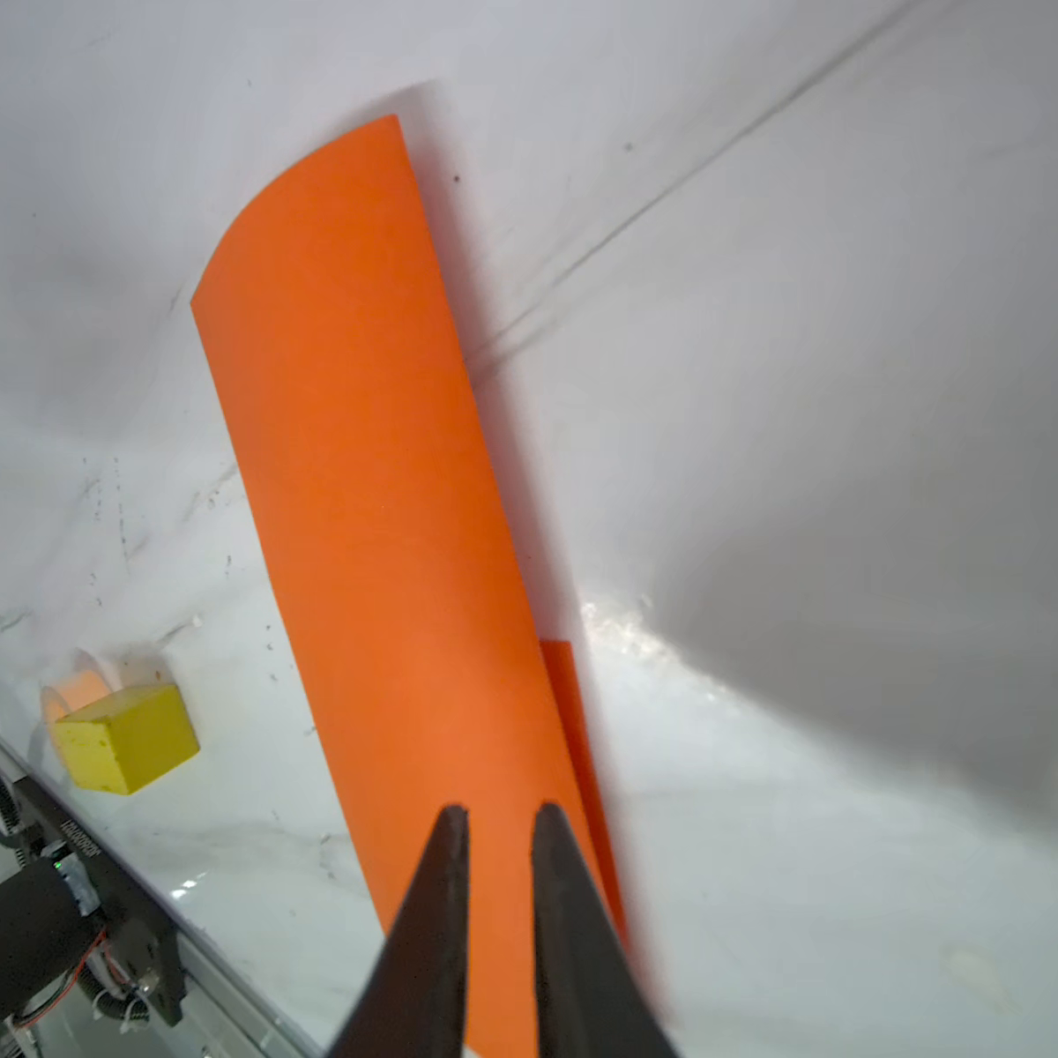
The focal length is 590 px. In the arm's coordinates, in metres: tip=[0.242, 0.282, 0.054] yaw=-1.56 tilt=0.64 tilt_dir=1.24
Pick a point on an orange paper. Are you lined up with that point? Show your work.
Orange paper: pixel (317, 302)
Where the gripper would land, going straight down: (599, 704)
Gap right in the image ≈ -0.057 m
Gap up in the image ≈ 0.079 m
Image right, in the arm's axes = (cos(yaw), sin(yaw)) = (cos(-1.56), sin(-1.56)) = (0.011, -1.000)
Image up, in the arm's axes = (-sin(yaw), cos(yaw)) = (1.000, 0.011)
Move = gap right × image right + gap up × image up = -0.057 × (0.011, -1.000) + 0.079 × (1.000, 0.011) = (0.078, 0.058) m
Goal = tip + move = (0.242, 0.282) + (0.078, 0.058) = (0.320, 0.340) m
Length of the move = √(0.078² + 0.058²) = 0.097 m
Lined up (within 0.02 m)? 0.097 ≥ 0.02, so no
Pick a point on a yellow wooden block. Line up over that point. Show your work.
Yellow wooden block: pixel (123, 740)
Where the gripper would land, going straight down: (599, 704)
Gap right in the image ≈ -0.184 m
Gap up in the image ≈ -0.069 m
Image right, in the arm's axes = (cos(yaw), sin(yaw)) = (cos(-1.56), sin(-1.56)) = (0.011, -1.000)
Image up, in the arm's axes = (-sin(yaw), cos(yaw)) = (1.000, 0.011)
Move = gap right × image right + gap up × image up = -0.184 × (0.011, -1.000) + (-0.069) × (1.000, 0.011) = (-0.071, 0.183) m
Goal = tip + move = (0.242, 0.282) + (-0.071, 0.183) = (0.171, 0.465) m
Length of the move = √((-0.071)² + 0.183²) = 0.196 m
Lined up already (within 0.02 m)? 0.196 ≥ 0.02, so no
